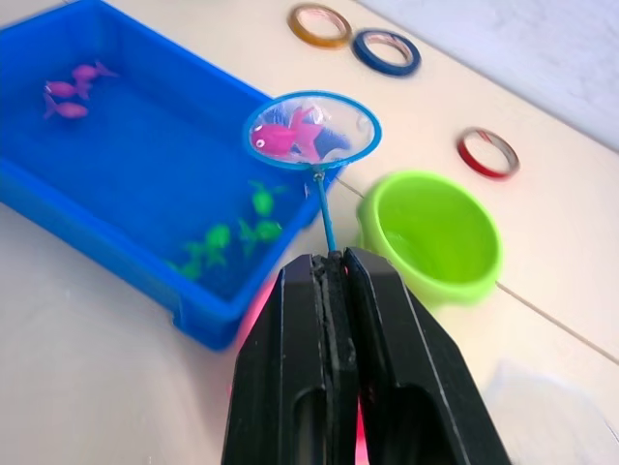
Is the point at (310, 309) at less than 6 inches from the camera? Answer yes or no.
yes
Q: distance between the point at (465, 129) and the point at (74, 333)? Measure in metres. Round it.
The Euclidean distance from the point at (465, 129) to the point at (74, 333) measures 0.49 metres.
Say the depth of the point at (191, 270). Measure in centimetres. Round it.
The point at (191, 270) has a depth from the camera of 29 centimetres.
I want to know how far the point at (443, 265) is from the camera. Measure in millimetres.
From the lens, the point at (443, 265) is about 335 millimetres away.
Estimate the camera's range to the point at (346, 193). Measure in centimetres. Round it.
The estimated depth of the point at (346, 193) from the camera is 38 centimetres.
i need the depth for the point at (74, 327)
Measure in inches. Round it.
The point at (74, 327) lies at roughly 10 inches from the camera.
